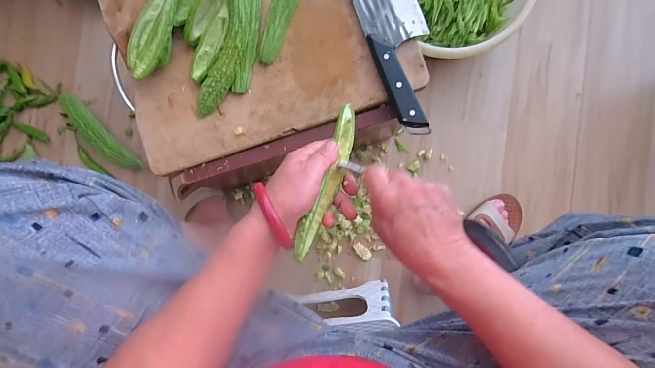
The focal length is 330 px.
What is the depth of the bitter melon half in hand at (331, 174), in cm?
35.3
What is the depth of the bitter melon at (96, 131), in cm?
68.4
